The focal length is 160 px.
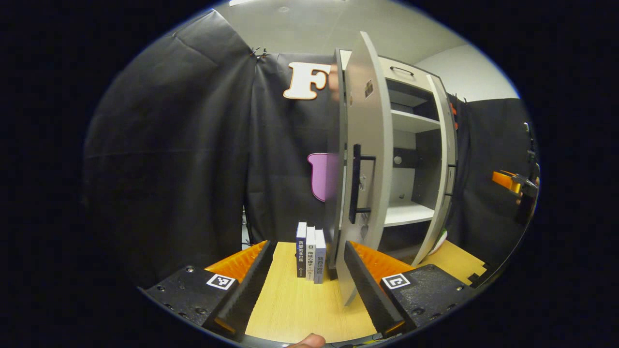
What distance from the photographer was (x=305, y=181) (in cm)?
82.8

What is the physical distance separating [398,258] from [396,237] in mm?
187

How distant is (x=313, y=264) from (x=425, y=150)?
2.667ft

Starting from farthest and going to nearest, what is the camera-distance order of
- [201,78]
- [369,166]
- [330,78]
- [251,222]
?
[251,222], [330,78], [201,78], [369,166]

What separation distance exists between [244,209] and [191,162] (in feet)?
1.51

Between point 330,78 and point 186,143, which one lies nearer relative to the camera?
point 186,143

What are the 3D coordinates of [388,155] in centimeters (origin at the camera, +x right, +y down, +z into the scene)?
(11.6, -3.3, 20.2)

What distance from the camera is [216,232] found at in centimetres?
50.1

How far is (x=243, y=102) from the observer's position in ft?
2.05

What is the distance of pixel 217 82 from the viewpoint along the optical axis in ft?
1.35

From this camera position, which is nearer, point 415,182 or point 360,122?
point 360,122

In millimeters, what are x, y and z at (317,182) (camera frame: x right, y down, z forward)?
(49, 38, 831)

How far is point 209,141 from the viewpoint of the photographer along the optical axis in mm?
439

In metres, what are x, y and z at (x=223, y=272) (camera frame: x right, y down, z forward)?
(-0.059, 0.077, 0.075)

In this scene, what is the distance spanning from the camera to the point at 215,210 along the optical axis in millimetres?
503

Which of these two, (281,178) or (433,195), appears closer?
(433,195)

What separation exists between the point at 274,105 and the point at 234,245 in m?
0.84

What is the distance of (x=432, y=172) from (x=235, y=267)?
0.82 meters

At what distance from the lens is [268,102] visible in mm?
738

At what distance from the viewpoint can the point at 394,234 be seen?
688mm

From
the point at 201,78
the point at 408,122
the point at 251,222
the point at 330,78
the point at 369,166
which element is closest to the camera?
the point at 369,166

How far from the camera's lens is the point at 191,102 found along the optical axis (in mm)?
334

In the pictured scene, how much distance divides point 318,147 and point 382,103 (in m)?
0.61
